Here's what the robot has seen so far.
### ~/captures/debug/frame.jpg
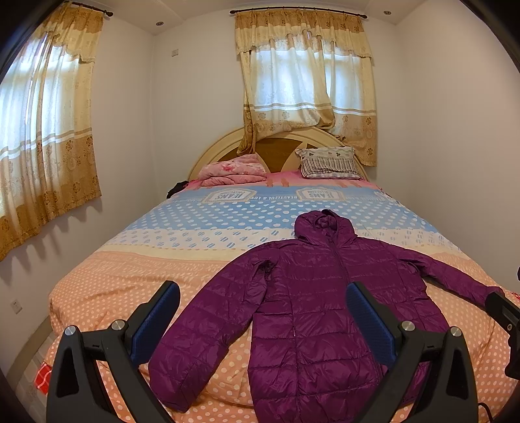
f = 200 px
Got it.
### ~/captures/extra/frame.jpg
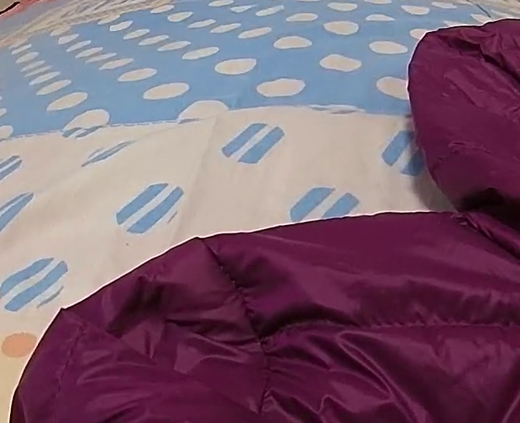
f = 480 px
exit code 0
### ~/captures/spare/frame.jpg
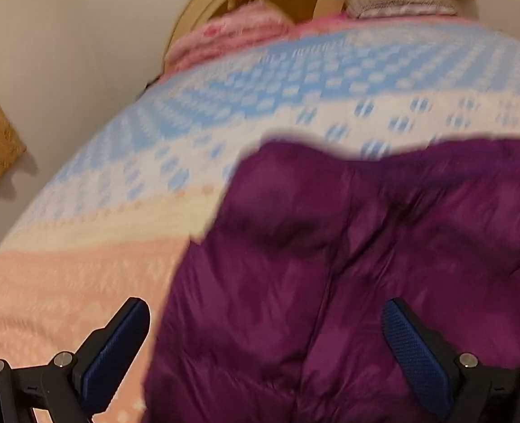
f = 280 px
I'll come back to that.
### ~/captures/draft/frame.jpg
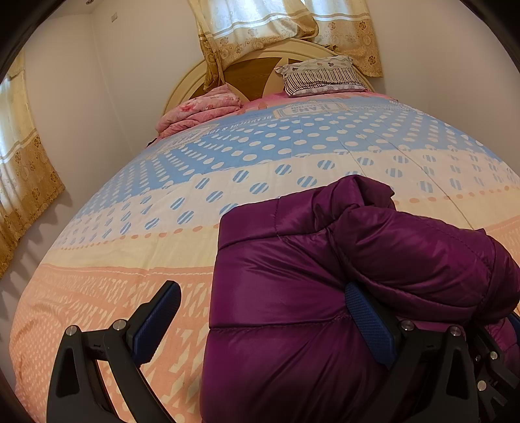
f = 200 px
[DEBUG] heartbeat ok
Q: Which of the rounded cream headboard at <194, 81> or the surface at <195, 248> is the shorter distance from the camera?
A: surface at <195, 248>
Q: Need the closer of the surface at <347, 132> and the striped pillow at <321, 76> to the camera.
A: surface at <347, 132>
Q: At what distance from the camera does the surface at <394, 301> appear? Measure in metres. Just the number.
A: 0.07
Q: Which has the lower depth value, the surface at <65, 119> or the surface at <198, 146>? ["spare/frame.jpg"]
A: surface at <198, 146>
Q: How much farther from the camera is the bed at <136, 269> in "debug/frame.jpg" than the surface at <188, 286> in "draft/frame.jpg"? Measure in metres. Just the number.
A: 0.37
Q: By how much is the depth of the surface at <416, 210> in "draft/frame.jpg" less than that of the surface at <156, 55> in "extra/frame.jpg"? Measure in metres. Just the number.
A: 0.21
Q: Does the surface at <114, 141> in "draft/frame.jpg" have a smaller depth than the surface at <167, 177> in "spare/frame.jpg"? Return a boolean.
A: False
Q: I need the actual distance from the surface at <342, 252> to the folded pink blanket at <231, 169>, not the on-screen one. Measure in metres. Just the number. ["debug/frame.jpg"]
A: 1.24
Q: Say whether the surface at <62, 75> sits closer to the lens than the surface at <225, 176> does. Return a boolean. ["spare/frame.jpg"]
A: False
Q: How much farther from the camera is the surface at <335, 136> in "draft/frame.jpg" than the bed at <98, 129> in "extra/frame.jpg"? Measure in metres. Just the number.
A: 0.12
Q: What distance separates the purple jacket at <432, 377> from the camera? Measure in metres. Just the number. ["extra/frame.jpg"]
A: 0.10
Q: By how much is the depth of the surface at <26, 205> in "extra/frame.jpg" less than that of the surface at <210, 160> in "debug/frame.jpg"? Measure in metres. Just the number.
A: 1.81
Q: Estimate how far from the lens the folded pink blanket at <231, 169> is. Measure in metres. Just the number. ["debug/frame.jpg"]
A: 1.60
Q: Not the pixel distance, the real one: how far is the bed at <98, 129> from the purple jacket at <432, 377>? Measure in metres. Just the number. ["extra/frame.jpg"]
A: 0.24
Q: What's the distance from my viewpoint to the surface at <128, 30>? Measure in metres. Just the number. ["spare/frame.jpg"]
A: 1.49
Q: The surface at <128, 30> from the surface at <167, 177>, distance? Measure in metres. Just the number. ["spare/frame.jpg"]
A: 1.89
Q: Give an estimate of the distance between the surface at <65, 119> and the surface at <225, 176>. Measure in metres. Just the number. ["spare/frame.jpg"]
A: 1.78
